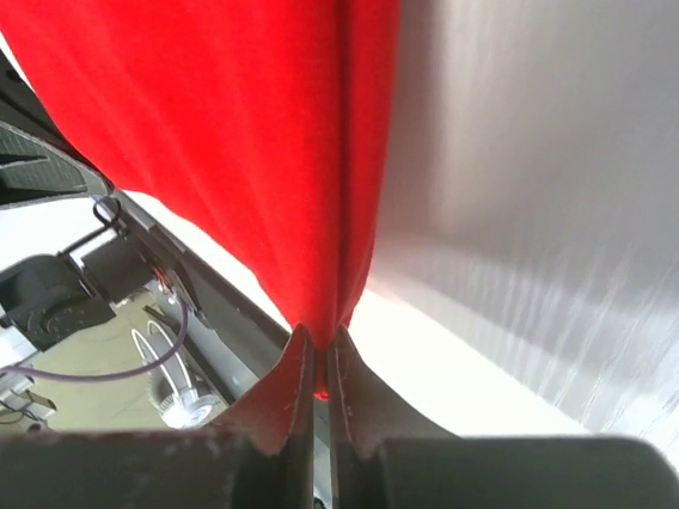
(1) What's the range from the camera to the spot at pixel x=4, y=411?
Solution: 29.4 in
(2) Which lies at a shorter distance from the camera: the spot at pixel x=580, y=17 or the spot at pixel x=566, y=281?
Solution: the spot at pixel x=580, y=17
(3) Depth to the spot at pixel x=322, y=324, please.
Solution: 5.5 in
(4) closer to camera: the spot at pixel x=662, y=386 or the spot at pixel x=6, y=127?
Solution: the spot at pixel x=662, y=386
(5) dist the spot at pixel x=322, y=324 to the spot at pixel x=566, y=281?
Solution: 2.7 in
